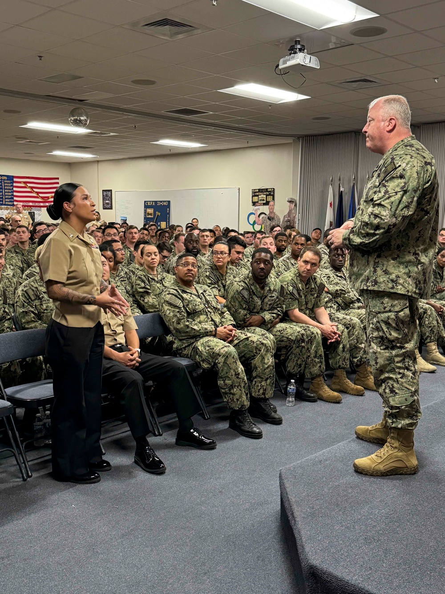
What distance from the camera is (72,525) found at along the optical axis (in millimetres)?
2529

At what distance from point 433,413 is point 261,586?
1606 mm

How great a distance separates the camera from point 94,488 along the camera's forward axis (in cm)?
290

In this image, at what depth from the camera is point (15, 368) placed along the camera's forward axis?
3785 mm

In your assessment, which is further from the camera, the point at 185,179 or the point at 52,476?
the point at 185,179

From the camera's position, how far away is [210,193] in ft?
47.2

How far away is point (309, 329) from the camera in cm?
454

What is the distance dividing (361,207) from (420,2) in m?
3.11

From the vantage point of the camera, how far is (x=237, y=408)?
3.74m

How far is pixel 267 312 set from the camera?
15.0ft

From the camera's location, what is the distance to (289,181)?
1271 centimetres

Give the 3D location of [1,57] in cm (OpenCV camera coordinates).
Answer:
(-245, -265, 607)

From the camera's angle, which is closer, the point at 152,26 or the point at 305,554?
the point at 305,554

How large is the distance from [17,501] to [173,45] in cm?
460

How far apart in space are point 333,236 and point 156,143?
11202 mm

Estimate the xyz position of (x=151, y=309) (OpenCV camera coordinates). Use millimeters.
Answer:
(-655, 115, 5059)

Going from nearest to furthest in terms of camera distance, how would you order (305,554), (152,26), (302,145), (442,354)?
(305,554) → (152,26) → (442,354) → (302,145)

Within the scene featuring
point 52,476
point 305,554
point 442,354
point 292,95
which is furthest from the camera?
point 292,95

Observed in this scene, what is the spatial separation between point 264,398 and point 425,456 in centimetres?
161

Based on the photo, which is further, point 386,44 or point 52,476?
point 386,44

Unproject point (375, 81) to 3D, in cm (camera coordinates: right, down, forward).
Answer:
(194, -273, 695)

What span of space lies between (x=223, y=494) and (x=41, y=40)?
4.81 meters

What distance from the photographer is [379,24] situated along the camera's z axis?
4.95 meters
